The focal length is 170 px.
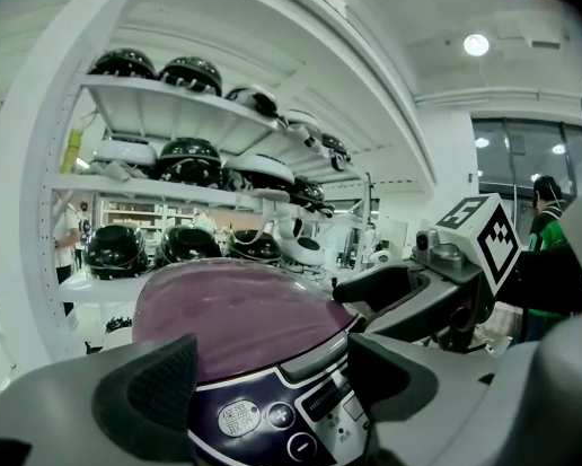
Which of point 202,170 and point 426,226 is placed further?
point 426,226

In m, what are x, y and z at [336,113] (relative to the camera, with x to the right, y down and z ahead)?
(0.619, -1.583, 2.032)

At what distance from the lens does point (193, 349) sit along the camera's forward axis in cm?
6.1

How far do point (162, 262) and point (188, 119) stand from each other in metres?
0.772

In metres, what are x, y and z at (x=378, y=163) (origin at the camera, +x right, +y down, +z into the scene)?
(1.779, -1.440, 3.241)

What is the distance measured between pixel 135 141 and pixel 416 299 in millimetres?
926

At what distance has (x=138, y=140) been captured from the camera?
0.519 m

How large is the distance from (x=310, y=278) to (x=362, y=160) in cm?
312.1

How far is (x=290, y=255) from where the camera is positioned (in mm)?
1157

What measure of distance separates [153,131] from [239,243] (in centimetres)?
93.3

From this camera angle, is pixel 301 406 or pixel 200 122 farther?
pixel 200 122

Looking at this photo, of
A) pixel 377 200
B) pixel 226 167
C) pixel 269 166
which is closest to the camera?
pixel 269 166

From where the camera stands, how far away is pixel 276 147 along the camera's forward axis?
1.108 m

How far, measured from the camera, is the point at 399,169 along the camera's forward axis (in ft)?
10.759

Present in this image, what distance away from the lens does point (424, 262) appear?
0.165 metres

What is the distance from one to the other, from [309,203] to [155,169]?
79.2 cm

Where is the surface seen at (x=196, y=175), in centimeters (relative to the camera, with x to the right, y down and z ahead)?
(-36.7, -23.7, 60.8)

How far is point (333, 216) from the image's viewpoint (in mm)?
1174

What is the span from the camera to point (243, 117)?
0.731 m

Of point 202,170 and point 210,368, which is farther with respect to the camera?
point 202,170

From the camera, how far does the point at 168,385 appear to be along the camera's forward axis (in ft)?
0.129

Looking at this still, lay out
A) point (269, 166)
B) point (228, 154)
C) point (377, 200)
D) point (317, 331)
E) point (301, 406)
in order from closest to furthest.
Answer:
1. point (301, 406)
2. point (317, 331)
3. point (269, 166)
4. point (228, 154)
5. point (377, 200)

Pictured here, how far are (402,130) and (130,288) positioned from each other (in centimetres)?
278.9
